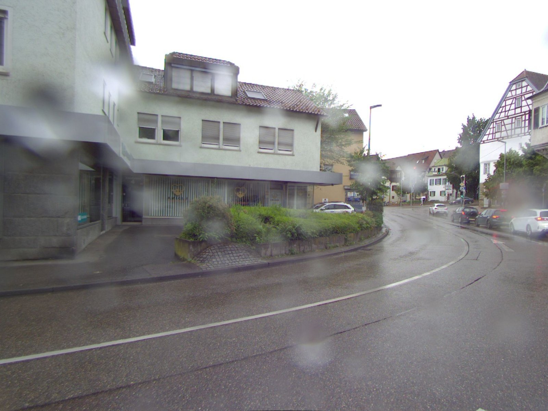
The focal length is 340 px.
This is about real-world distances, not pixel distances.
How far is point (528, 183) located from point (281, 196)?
26.8m

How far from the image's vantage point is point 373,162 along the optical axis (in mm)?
18610

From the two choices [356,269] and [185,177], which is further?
[185,177]

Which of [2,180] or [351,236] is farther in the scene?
[351,236]

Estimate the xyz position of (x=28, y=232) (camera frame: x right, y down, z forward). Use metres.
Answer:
(-6.10, 0.65, 8.65)

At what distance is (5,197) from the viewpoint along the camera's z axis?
336 inches

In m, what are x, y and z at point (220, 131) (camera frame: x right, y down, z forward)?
(-3.00, -4.01, 19.11)

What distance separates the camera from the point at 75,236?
31.1ft

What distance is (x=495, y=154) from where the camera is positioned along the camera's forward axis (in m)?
50.3

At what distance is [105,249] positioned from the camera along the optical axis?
9951mm

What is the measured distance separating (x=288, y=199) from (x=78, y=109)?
647 inches

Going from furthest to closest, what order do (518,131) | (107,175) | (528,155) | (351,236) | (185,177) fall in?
(518,131), (528,155), (185,177), (107,175), (351,236)

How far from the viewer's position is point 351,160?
1911 centimetres

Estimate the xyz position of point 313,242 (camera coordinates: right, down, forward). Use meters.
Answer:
(1.42, 1.27, 11.98)

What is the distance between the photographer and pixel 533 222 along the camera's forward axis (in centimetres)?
1696

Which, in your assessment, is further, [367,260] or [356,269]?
[356,269]

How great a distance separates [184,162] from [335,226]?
348 inches

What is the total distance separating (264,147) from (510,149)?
45.4 m

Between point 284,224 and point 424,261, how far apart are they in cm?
432

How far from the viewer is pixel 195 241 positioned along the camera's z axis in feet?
30.4

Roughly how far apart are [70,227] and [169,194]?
9.49 m

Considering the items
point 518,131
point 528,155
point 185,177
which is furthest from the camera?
point 518,131

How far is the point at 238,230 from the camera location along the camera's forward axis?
10190 millimetres
